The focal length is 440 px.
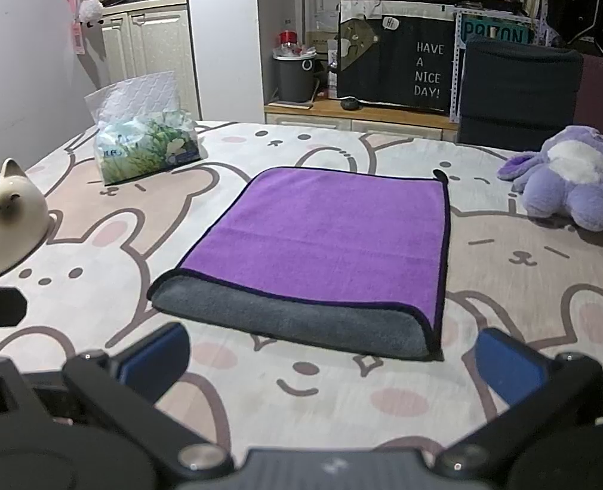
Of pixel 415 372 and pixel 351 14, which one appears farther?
pixel 351 14

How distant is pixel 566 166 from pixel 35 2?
52.21 inches

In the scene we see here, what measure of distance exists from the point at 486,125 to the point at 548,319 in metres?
1.026

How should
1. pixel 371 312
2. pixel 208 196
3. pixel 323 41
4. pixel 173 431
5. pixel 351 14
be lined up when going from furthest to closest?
pixel 323 41, pixel 351 14, pixel 208 196, pixel 371 312, pixel 173 431

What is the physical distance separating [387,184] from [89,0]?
3.693 feet

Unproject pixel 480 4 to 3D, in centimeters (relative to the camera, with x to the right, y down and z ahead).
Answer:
(91.9, -125.7, 194.1)

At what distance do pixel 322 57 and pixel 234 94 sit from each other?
55.1 cm

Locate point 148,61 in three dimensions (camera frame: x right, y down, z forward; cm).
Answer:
(-97.5, -113.2, 249.7)

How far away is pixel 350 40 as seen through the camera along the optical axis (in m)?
2.153

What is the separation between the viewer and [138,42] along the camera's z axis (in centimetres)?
242.6

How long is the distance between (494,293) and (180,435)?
0.444 metres

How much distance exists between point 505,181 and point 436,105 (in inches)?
67.35

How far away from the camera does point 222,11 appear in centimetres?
215.8

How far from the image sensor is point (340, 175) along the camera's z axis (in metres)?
0.665

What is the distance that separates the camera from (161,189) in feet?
2.198

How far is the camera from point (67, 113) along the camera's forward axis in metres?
1.196

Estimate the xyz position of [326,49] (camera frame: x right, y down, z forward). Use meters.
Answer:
(0.134, -1.151, 2.440)

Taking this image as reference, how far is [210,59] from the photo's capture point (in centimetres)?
235.6

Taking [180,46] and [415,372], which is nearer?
[415,372]

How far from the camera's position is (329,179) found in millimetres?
658

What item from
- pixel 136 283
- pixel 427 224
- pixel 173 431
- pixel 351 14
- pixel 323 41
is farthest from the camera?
pixel 323 41

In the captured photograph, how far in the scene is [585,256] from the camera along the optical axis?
1.579 ft

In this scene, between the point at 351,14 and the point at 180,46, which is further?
the point at 180,46
